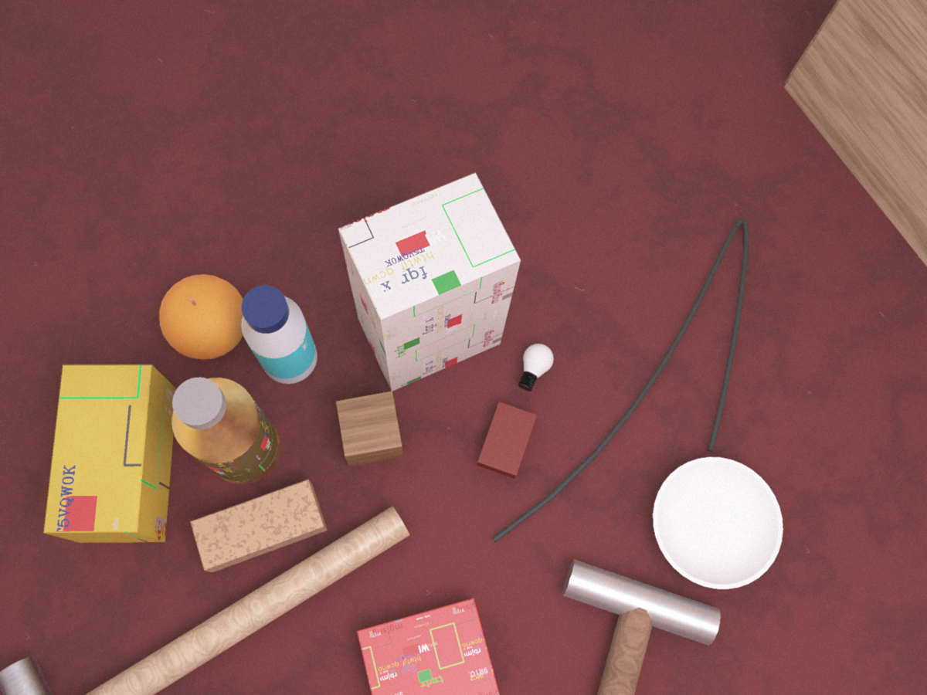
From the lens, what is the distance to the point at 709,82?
2.744 ft

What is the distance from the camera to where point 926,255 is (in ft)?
2.579

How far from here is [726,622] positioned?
70.4 cm

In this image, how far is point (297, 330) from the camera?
2.176ft

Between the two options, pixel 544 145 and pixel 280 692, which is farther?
pixel 544 145

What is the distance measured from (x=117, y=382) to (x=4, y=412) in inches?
5.08

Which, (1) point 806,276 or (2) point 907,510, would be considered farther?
(1) point 806,276

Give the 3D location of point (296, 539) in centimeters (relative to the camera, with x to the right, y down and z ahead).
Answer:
(-12.2, 14.1, 69.8)

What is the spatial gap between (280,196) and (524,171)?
0.676ft

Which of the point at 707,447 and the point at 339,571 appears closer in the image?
the point at 339,571

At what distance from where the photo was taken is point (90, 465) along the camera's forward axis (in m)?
0.650

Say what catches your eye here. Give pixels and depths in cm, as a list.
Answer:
- bowl (718, 523): 72.1 cm
- block (369, 428): 69.4 cm

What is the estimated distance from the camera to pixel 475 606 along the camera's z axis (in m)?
0.675

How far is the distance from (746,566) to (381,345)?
0.315 metres

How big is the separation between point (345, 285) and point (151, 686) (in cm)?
32.9

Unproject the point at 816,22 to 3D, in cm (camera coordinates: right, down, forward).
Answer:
(31.8, -29.3, 85.8)

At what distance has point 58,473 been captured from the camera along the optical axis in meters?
0.647

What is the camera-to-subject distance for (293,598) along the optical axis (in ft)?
2.219
